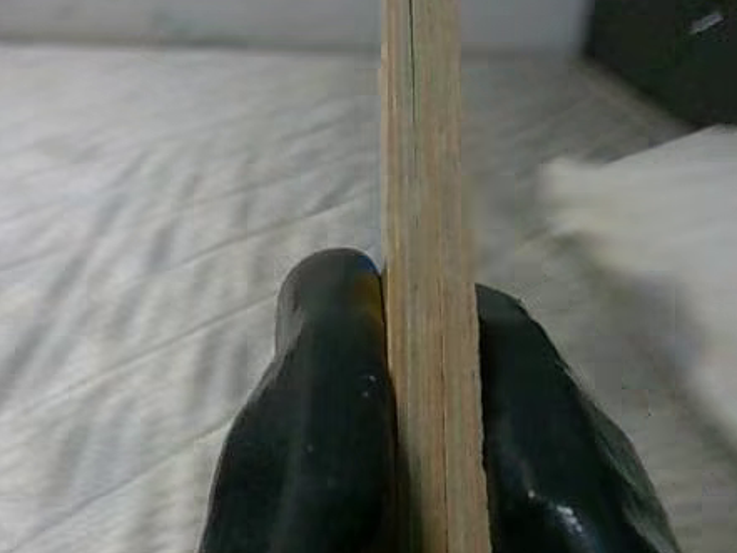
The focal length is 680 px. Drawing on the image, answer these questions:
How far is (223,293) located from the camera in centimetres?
61.5

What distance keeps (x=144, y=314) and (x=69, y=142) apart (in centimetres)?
43.1

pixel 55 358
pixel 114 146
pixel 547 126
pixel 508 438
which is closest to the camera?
pixel 508 438

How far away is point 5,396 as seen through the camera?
485mm

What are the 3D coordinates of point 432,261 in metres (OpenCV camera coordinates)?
(0.006, -0.002, 0.070)

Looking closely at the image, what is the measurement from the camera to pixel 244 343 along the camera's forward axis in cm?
55.6

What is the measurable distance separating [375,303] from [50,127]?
98.7 cm

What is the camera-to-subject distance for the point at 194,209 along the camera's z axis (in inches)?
29.55

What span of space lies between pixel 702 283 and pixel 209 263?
428 millimetres

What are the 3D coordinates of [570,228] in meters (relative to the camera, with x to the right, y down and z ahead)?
(0.200, -0.048, 0.675)

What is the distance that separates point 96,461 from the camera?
44.0 centimetres

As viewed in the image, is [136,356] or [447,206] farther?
[136,356]

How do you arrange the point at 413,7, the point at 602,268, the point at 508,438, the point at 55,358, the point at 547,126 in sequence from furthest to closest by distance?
the point at 547,126 > the point at 602,268 > the point at 55,358 > the point at 413,7 > the point at 508,438

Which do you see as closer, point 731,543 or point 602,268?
point 731,543

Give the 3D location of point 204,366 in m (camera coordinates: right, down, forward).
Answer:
(-0.127, 0.070, 0.528)

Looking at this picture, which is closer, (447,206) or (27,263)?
(447,206)

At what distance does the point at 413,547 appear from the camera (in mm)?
63

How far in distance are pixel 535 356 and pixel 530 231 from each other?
0.709 metres

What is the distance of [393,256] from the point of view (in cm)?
7.2

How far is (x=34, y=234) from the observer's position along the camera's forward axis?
685 millimetres

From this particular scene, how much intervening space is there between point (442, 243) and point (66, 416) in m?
0.467

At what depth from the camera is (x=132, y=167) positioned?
833 mm
